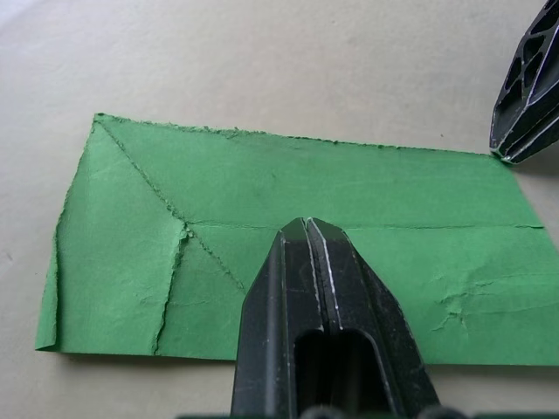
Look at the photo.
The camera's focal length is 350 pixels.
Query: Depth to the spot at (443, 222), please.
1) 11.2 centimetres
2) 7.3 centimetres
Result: 1) 11.2 centimetres
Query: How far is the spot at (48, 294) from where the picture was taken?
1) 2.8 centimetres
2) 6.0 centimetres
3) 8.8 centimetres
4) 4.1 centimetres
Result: 3) 8.8 centimetres
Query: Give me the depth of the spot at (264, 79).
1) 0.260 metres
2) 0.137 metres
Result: 2) 0.137 metres
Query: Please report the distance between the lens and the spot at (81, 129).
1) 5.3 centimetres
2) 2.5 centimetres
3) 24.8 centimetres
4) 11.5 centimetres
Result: 4) 11.5 centimetres
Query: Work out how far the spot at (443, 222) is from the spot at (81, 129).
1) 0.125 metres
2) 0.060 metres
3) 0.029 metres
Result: 1) 0.125 metres
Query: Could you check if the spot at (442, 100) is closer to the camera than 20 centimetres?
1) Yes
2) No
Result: 1) Yes
